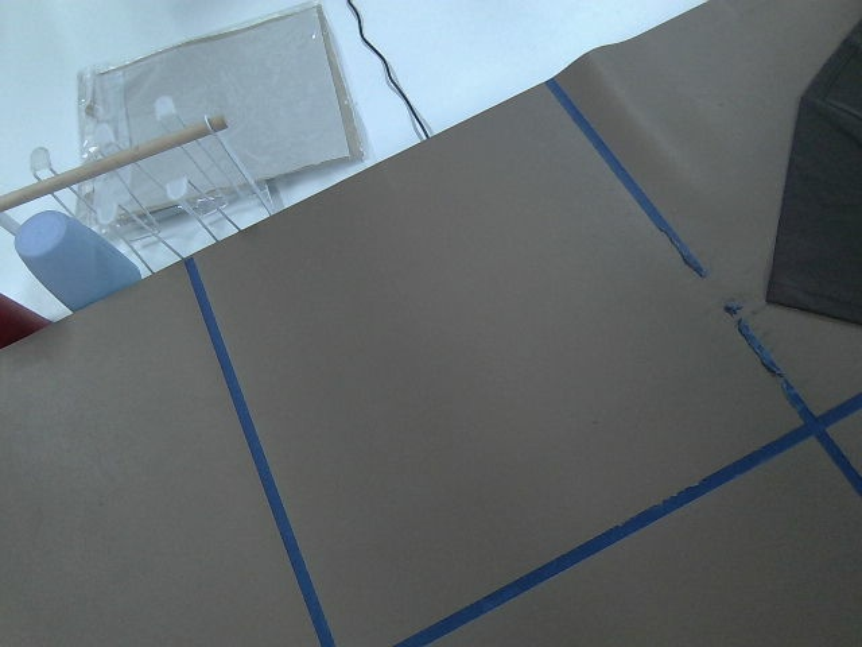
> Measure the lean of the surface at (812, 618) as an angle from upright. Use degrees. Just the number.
90
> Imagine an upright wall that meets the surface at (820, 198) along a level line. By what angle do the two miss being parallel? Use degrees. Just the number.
90
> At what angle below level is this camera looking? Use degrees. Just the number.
66
